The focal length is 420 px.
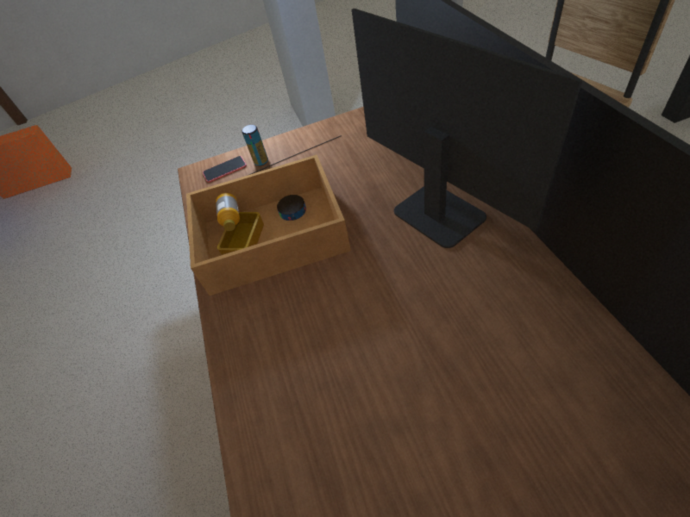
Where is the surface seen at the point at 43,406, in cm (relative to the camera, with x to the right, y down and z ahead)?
(-119.9, 58.8, 168.0)

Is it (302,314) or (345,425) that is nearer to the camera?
(345,425)

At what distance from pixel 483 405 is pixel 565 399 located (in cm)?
15.8

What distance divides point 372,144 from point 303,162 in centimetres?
31.4

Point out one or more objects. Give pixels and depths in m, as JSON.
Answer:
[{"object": "bottle", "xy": [227, 211], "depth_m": 1.174}, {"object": "phone", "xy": [224, 169], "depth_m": 1.474}, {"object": "can", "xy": [254, 145], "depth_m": 1.400}]

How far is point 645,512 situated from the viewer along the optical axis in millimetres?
702

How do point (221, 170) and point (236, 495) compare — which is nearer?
point (236, 495)

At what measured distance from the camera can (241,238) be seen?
49.08 inches

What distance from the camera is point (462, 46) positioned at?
0.801 meters

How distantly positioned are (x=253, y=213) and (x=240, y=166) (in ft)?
0.999

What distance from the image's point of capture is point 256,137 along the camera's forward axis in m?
1.386

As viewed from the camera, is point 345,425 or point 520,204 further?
point 520,204

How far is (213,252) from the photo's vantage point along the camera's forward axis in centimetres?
122.9

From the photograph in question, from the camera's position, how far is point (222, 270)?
3.537 feet

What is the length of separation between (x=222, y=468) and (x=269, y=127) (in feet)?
6.694

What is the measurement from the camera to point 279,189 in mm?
1304

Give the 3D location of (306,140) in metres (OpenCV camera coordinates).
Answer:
(-0.139, -0.425, 1.525)

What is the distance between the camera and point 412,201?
123.5cm
